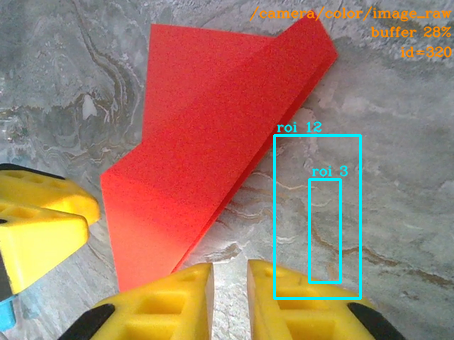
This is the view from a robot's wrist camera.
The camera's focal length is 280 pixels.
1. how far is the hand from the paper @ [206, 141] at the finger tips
The fingertips are 5.0 centimetres from the paper @ [206, 141].
